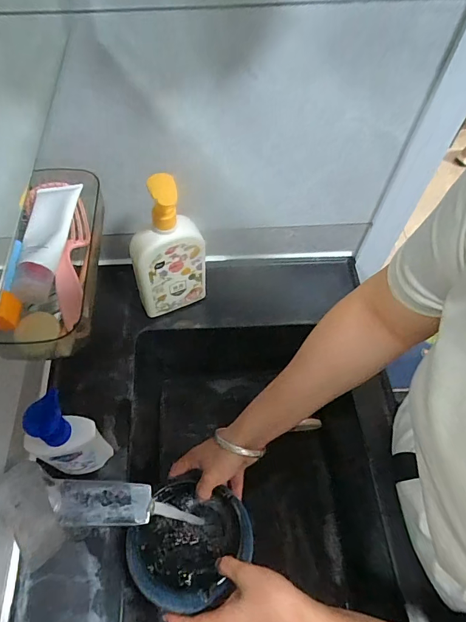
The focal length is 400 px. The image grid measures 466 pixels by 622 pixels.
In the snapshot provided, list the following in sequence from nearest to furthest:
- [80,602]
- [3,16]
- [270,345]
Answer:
[3,16]
[80,602]
[270,345]

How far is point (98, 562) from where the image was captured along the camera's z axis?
0.449 m

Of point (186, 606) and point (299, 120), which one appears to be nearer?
point (186, 606)

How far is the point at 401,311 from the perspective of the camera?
0.407 m

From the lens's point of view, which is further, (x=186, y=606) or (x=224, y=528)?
(x=224, y=528)

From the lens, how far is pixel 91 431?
0.427 meters

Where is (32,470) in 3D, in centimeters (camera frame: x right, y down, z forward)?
(-18.6, 14.7, 35.6)

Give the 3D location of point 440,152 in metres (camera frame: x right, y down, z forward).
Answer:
(0.277, -0.212, 0.573)

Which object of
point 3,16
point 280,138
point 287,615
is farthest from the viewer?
point 280,138

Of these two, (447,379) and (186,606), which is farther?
(186,606)

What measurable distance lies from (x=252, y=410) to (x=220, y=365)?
0.245 metres

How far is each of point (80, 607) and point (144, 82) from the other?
0.584m

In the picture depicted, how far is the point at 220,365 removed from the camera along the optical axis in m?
0.685

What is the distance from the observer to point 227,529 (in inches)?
18.35

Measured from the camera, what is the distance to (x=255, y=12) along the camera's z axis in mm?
410

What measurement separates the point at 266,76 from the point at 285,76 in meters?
0.021

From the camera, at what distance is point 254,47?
43.6 cm

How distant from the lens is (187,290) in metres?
0.618

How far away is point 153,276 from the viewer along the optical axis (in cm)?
55.6

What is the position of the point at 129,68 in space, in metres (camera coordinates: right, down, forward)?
(-0.113, -0.259, 0.439)

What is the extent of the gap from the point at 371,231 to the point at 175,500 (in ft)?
1.662

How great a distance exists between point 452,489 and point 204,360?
44.3cm

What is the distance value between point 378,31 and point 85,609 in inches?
27.06
